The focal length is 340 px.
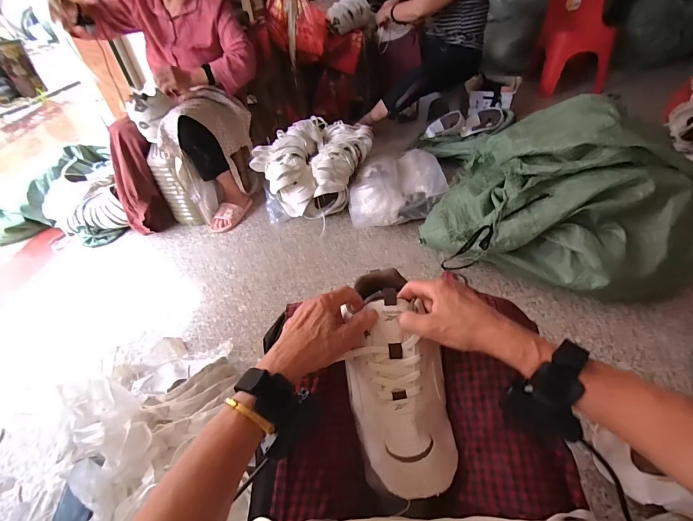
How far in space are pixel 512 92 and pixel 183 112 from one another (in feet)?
5.025

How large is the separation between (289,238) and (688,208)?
1141 mm

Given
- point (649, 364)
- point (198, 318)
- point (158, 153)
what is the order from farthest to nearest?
point (158, 153) > point (198, 318) > point (649, 364)

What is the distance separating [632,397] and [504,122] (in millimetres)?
1680

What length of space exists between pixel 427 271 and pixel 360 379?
0.764 metres

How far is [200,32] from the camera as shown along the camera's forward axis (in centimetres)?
128.7

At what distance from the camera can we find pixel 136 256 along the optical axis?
1.313 meters

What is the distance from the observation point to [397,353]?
399mm

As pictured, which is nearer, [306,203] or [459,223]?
[459,223]

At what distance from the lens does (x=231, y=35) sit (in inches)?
49.03

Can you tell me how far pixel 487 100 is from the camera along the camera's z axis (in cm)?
177.6

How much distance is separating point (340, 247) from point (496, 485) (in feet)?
3.133

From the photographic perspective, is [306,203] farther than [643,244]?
Yes

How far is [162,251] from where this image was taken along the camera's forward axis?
4.316ft

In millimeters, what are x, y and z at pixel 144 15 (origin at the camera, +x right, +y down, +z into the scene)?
(-730, -886, 1246)

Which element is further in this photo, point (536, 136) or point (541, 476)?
point (536, 136)

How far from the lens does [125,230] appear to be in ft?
4.679

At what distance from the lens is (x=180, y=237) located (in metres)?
1.378

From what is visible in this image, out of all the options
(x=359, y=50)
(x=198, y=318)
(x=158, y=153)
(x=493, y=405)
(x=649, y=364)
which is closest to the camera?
(x=493, y=405)

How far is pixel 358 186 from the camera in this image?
1285mm

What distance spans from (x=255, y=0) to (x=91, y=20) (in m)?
0.772

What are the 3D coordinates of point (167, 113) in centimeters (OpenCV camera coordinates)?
(-60.0, -48.9, 115.2)

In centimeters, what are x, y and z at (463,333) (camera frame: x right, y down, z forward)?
(11.7, 7.3, 34.5)
